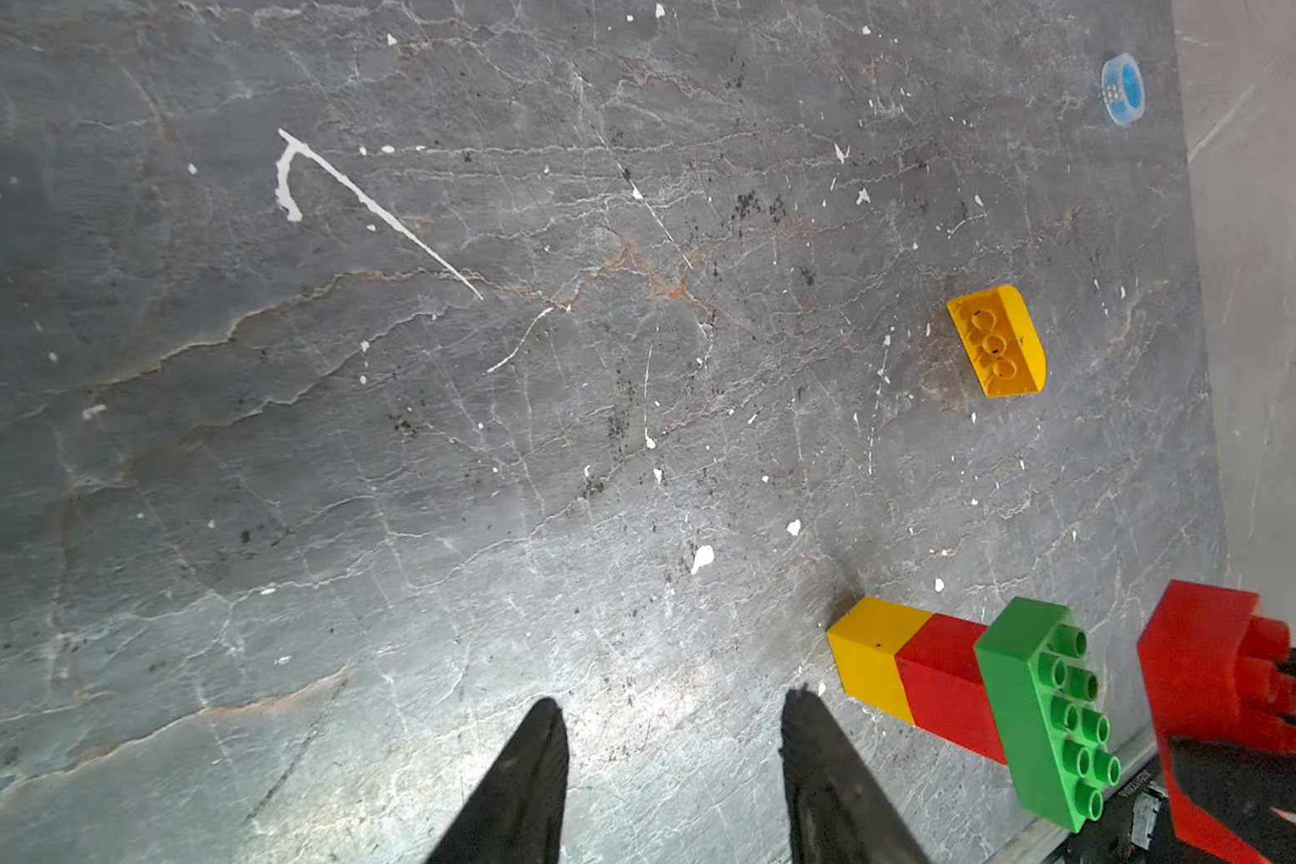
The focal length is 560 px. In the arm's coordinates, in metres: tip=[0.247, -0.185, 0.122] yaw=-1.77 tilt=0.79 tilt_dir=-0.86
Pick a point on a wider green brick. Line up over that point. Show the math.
Wider green brick: at (1040, 686)
Spot straight below the gripper: (506, 621)
Offset right in the picture ≈ 0.148 m
Offset up in the picture ≈ -0.020 m
Picture right, in the arm's axes = (cos(yaw), sin(yaw)) = (cos(-1.77), sin(-1.77)) = (-0.198, -0.980)
Picture up, in the arm's axes = (-sin(yaw), cos(yaw)) = (0.980, -0.198)
Move = offset right · picture right + offset up · picture up = 0.148 · (-0.198, -0.980) + (-0.020) · (0.980, -0.198) = (-0.049, -0.141) m
Target = tip + move = (0.247, -0.185) + (-0.049, -0.141) = (0.198, -0.326) m
Length of the move = √((-0.049)² + (-0.141)²) = 0.149 m
Lined up before the move (within 0.02 m)? 0.149 ≥ 0.02, so no
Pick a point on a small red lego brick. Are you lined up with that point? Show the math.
Small red lego brick: at (1211, 648)
Spot straight below the gripper: (506, 621)
Offset right in the picture ≈ 0.141 m
Offset up in the picture ≈ 0.001 m
Picture right, in the arm's axes = (cos(yaw), sin(yaw)) = (cos(-1.77), sin(-1.77)) = (-0.198, -0.980)
Picture up, in the arm's axes = (-sin(yaw), cos(yaw)) = (0.980, -0.198)
Move = offset right · picture right + offset up · picture up = 0.141 · (-0.198, -0.980) + 0.001 · (0.980, -0.198) = (-0.027, -0.138) m
Target = tip + move = (0.247, -0.185) + (-0.027, -0.138) = (0.220, -0.323) m
Length of the move = √((-0.027)² + (-0.138)²) = 0.141 m
Lined up (within 0.02 m)? 0.141 ≥ 0.02, so no
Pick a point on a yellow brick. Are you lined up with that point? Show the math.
Yellow brick: at (880, 624)
Spot straight below the gripper: (506, 621)
Offset right in the picture ≈ 0.161 m
Offset up in the picture ≈ -0.015 m
Picture right, in the arm's axes = (cos(yaw), sin(yaw)) = (cos(-1.77), sin(-1.77)) = (-0.198, -0.980)
Picture up, in the arm's axes = (-sin(yaw), cos(yaw)) = (0.980, -0.198)
Move = offset right · picture right + offset up · picture up = 0.161 · (-0.198, -0.980) + (-0.015) · (0.980, -0.198) = (-0.047, -0.155) m
Target = tip + move = (0.247, -0.185) + (-0.047, -0.155) = (0.200, -0.340) m
Length of the move = √((-0.047)² + (-0.155)²) = 0.162 m
Lined up (within 0.02 m)? 0.162 ≥ 0.02, so no
